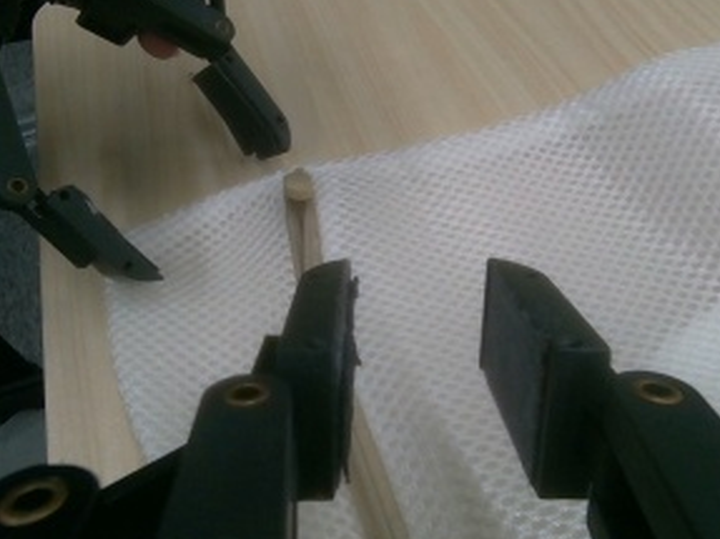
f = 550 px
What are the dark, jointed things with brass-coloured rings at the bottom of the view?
Robot gripper jaws

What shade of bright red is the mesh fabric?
It's white, not red

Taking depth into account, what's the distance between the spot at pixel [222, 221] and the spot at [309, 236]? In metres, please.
0.035

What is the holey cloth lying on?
A light wood-grain table

